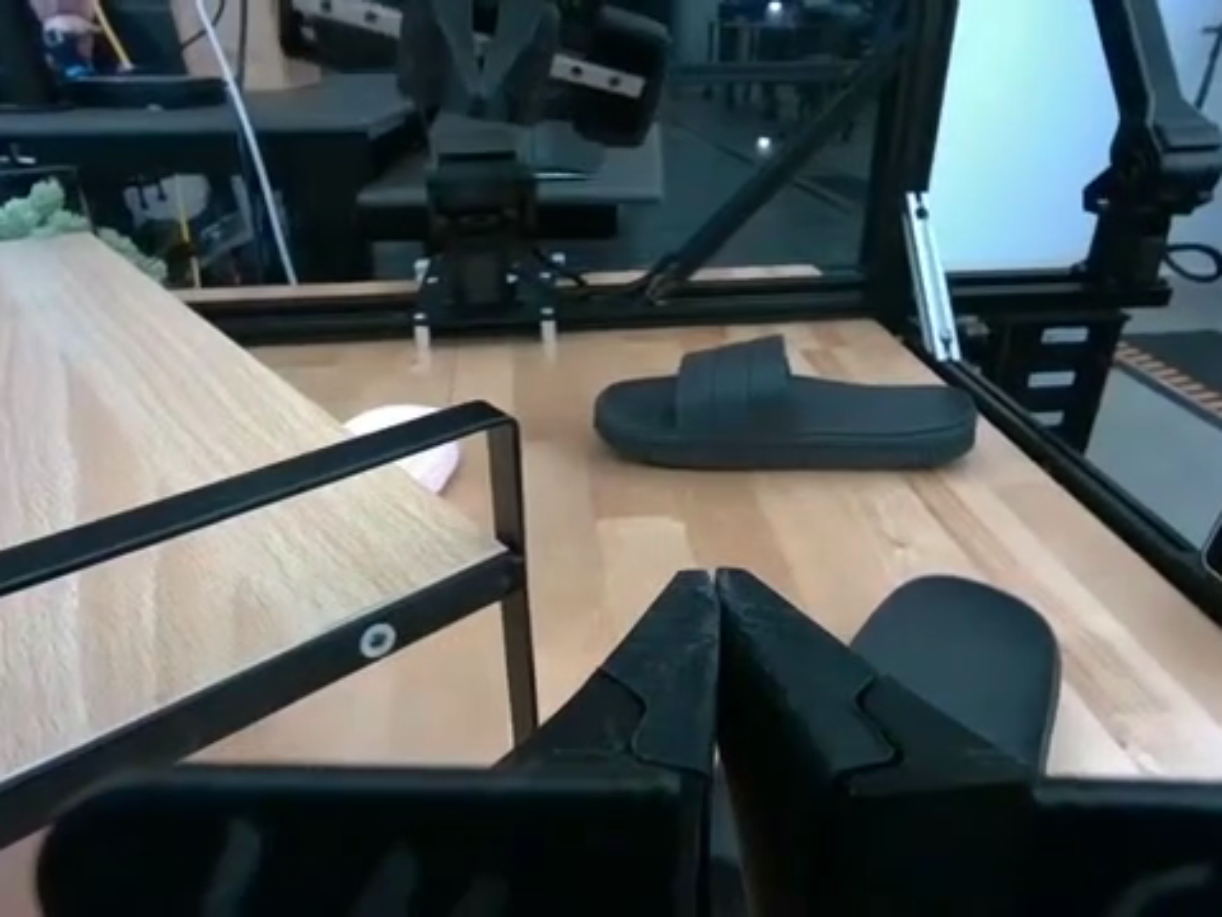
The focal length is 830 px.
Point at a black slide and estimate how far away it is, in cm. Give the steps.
Pixel: (737, 416)
Opposite edges: (596, 403), (971, 403)
Size in the image = 971 - 596 = 375 px
True size ≈ 23.6 cm
Distance from the camera = focal length × true size / size in the image = 830 × 23.6 / 375 = 52.2 cm
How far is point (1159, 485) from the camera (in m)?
2.315
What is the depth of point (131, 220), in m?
1.000
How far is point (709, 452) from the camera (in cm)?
49.9
